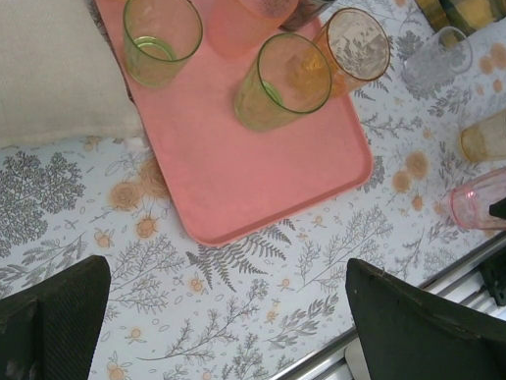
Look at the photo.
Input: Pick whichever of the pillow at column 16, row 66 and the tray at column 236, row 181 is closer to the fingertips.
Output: the pillow
